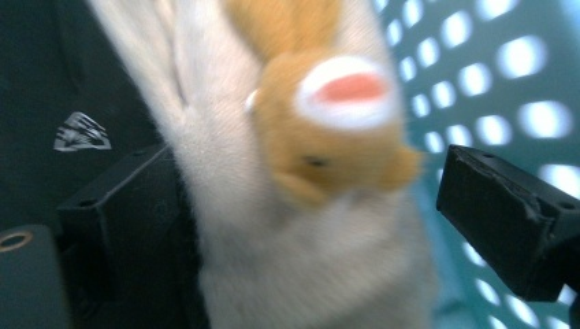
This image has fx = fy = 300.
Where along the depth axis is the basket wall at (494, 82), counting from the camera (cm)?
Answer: 7.6
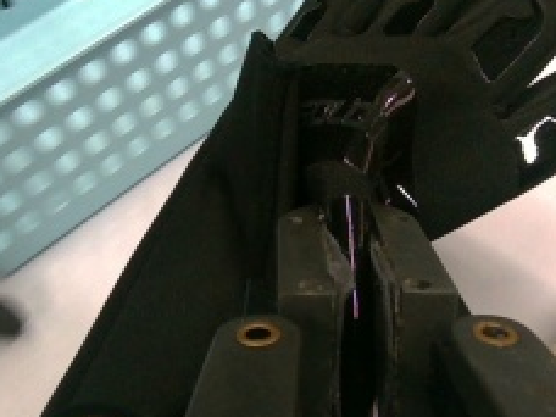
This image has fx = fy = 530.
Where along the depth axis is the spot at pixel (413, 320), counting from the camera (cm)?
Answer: 7.1
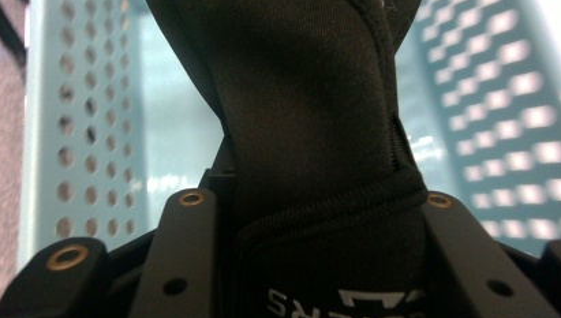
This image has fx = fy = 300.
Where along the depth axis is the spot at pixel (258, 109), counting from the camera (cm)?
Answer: 7.2
